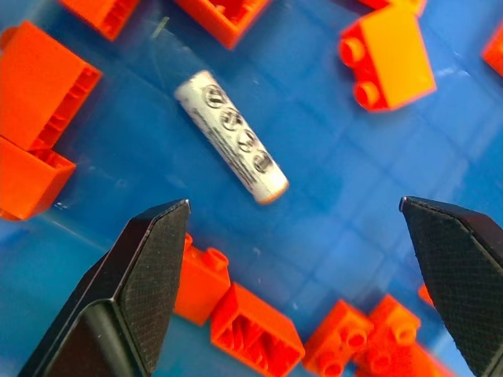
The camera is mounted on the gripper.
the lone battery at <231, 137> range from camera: 11 cm.
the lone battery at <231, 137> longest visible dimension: 6 cm.
